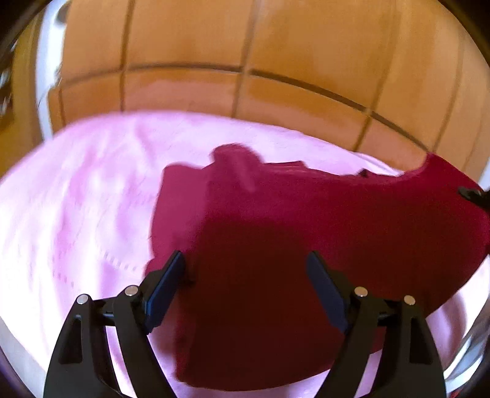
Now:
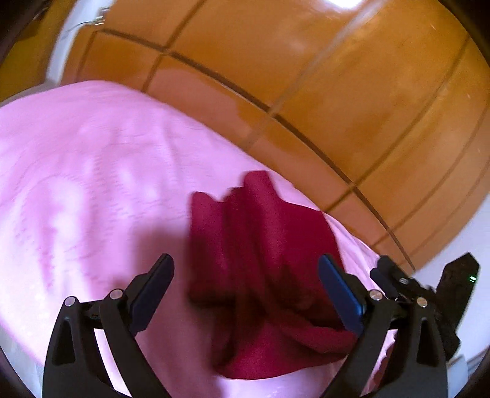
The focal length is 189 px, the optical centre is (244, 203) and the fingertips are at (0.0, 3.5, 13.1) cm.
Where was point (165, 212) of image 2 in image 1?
[134, 197]
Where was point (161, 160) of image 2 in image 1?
[132, 157]
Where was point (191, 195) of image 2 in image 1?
[163, 171]
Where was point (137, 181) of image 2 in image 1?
[106, 182]
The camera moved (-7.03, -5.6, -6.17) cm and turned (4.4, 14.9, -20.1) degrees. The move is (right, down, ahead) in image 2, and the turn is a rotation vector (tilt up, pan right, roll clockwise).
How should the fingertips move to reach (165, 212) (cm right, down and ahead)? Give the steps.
In image 1: (134, 197)
Lens distortion: too large to triangulate
Estimated depth ≈ 21.2 cm
Right of the camera ≈ -9.6 cm
Down from the camera ≈ 1.1 cm
From the fingertips = (right, down, depth) - fingertips = (-9.6, 1.1, 21.2) - (0.0, 3.5, 13.1) = (-9.6, -2.4, 8.1) cm
Would the fingertips close on that exact spot? no
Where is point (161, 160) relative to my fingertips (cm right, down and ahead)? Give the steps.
In image 1: (132, 157)
Lens distortion: too large to triangulate
Estimated depth ≈ 26.8 cm
Right of the camera ≈ -13.0 cm
Down from the camera ≈ -6.7 cm
From the fingertips = (right, down, depth) - fingertips = (-13.0, -6.7, 26.8) - (0.0, 3.5, 13.1) = (-13.0, -10.2, 13.7) cm
Would the fingertips close on that exact spot? no
